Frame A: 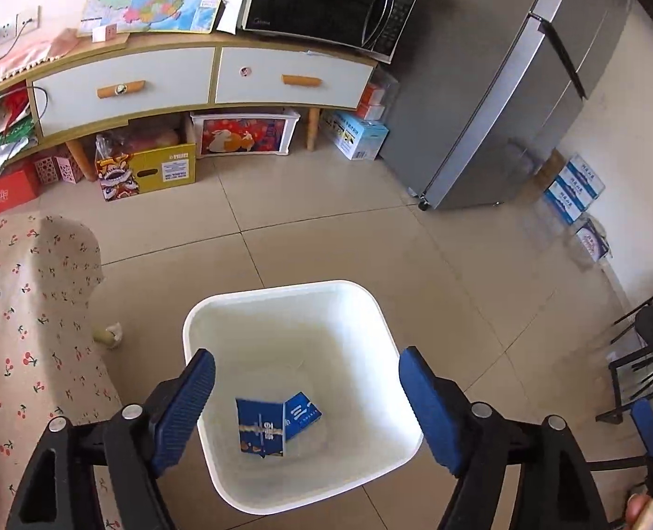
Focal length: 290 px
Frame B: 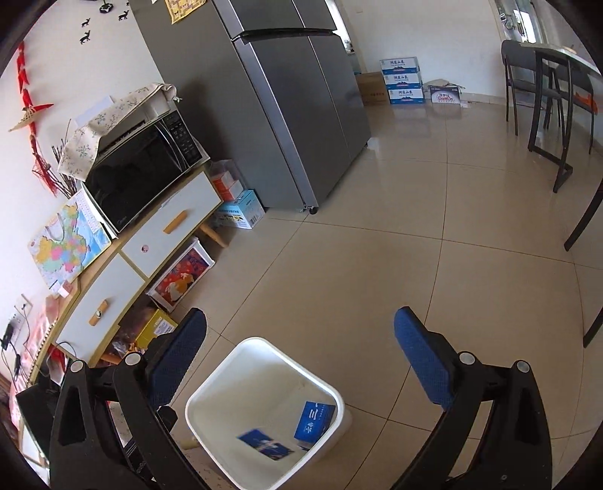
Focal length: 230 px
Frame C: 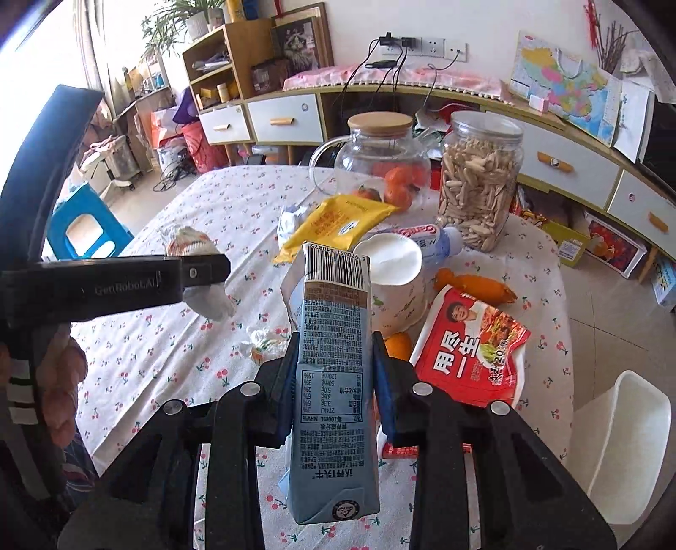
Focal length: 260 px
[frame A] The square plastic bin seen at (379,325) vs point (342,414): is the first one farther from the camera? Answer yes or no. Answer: no
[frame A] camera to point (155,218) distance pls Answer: Roughly 0.629 metres.
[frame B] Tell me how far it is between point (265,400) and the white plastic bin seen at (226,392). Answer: approx 0.125 metres
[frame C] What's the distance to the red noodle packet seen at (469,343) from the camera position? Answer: About 0.176 metres.
